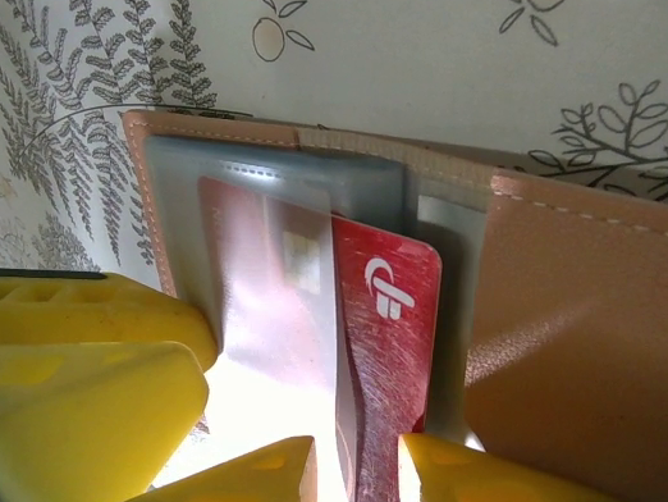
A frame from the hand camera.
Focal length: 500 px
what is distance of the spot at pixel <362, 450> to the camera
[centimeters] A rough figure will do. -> 10
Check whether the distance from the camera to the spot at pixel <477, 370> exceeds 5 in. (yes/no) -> no
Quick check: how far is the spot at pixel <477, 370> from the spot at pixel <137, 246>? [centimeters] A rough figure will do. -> 13
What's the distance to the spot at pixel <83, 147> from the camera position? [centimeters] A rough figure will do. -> 16
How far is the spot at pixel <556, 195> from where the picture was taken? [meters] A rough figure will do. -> 0.06
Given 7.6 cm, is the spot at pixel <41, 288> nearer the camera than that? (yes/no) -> no
